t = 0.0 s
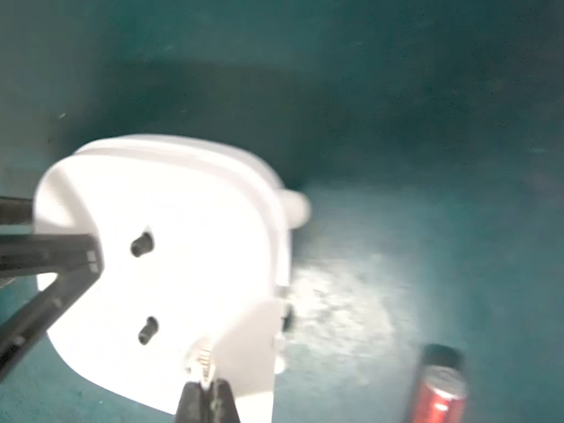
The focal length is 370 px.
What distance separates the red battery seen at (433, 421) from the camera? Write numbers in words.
Six inches.

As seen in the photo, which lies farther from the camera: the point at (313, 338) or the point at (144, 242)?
The point at (313, 338).

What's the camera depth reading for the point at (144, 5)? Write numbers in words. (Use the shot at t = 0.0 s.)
Five inches.

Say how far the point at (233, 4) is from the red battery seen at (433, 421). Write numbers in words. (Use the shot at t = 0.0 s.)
Six inches.

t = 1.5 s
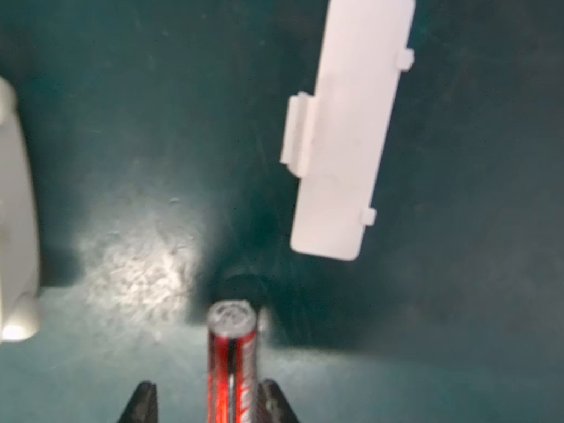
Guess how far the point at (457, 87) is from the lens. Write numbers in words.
Four inches.

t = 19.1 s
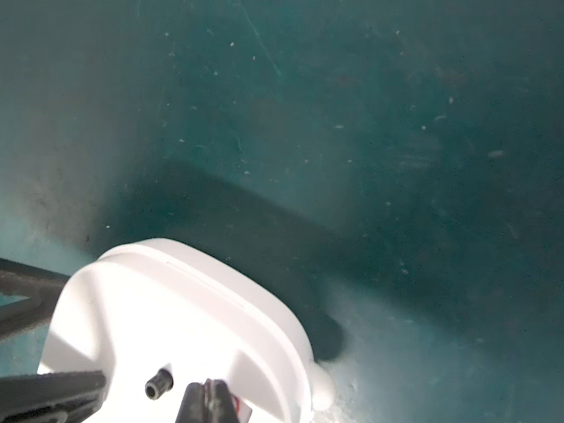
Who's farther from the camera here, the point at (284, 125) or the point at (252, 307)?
The point at (284, 125).

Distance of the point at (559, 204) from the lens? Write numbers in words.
Five inches.

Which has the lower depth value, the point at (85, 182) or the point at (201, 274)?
The point at (201, 274).

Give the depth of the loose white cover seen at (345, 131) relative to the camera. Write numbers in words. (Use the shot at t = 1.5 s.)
Four inches.

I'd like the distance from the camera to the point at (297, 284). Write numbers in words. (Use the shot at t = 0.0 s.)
Six inches.

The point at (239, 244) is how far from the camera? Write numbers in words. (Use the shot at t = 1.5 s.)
Four inches.

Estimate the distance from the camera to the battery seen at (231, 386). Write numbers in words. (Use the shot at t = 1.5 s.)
Four inches.

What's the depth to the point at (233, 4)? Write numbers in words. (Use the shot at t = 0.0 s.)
Five inches.

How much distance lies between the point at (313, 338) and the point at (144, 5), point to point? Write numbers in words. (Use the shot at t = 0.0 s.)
Six inches.

